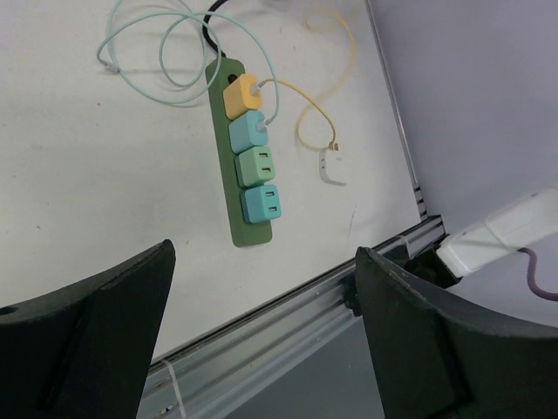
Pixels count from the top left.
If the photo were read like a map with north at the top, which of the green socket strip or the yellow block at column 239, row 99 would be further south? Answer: the green socket strip
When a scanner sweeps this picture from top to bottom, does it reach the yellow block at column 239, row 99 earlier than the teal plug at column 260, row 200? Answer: yes
